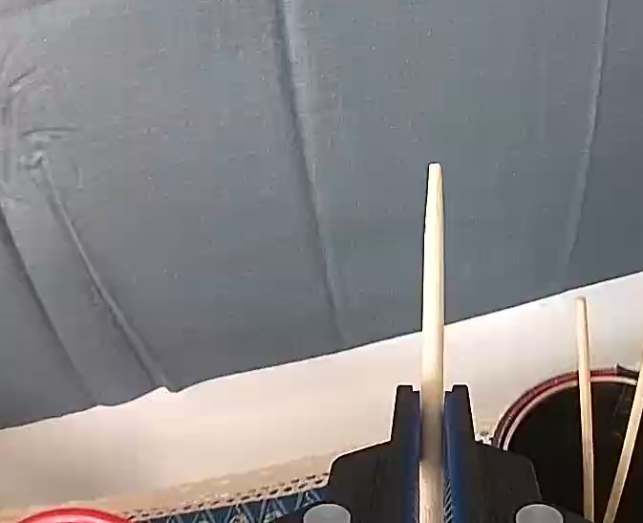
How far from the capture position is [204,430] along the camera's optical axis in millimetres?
446

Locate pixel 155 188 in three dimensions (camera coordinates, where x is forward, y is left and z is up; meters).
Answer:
(0.352, 0.103, 0.044)

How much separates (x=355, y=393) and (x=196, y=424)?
13.1 centimetres

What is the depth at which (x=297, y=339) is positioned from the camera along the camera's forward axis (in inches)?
17.97

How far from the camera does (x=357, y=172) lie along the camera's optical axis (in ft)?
1.220

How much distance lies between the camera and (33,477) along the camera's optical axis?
1.388 feet

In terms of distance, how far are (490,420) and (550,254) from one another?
14.5 cm

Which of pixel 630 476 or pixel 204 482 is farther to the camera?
pixel 204 482

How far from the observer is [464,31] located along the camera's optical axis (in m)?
0.324

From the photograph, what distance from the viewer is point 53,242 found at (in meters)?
0.361

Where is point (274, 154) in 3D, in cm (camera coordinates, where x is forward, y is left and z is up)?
(35.2, 2.9, 6.4)

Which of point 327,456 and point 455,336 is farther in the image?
point 455,336

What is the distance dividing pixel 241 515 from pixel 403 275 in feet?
0.688

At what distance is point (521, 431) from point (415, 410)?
13.7 cm

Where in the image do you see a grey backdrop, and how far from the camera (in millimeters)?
[333,19], 308 millimeters

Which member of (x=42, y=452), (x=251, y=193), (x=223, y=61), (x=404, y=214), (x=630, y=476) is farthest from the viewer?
(x=42, y=452)

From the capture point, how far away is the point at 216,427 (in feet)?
1.470

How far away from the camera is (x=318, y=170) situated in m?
0.366

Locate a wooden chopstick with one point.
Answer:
(434,306)
